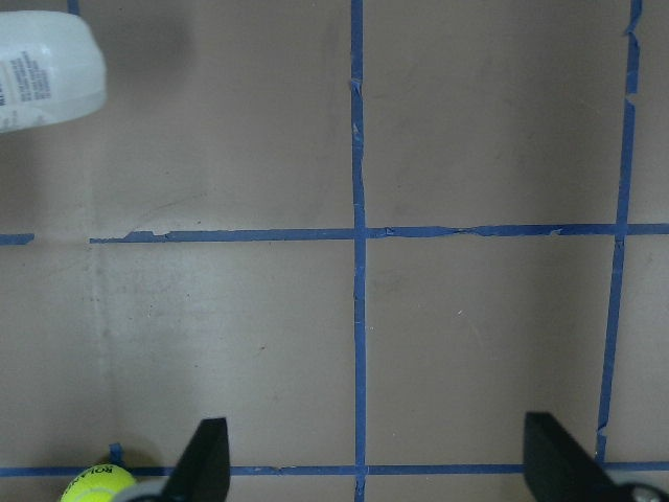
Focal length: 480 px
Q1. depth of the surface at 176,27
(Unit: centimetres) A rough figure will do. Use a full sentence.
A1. The distance from the camera to the surface at 176,27 comes out to 41cm.

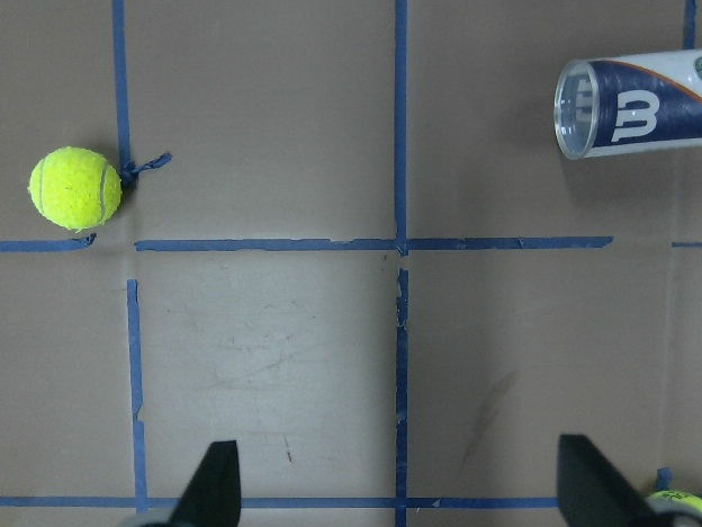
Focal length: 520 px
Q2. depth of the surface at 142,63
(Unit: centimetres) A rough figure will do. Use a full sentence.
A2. The distance from the camera to the surface at 142,63 comes out to 45cm.

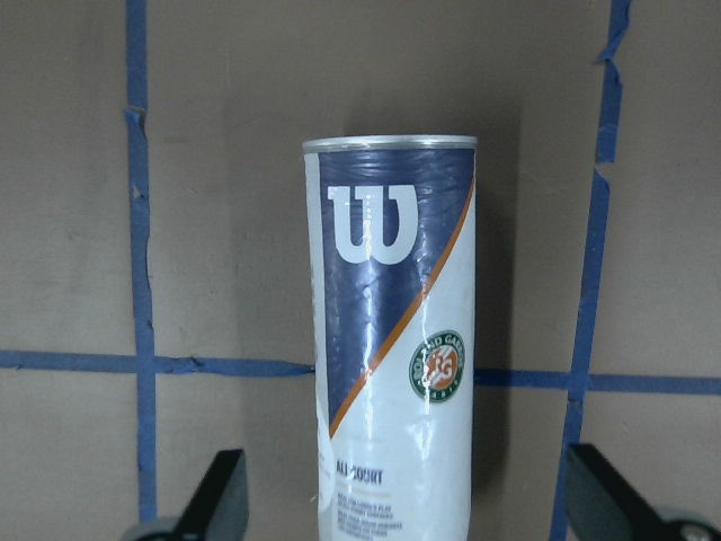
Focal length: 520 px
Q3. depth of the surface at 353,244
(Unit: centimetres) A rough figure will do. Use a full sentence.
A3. The distance from the camera to the surface at 353,244 comes out to 21cm.

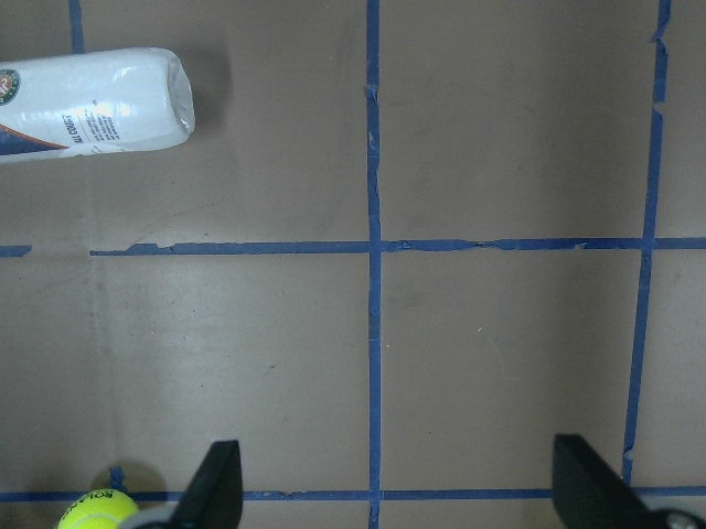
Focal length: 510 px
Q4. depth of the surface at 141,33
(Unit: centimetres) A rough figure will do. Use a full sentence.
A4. The distance from the camera to the surface at 141,33 comes out to 42cm.

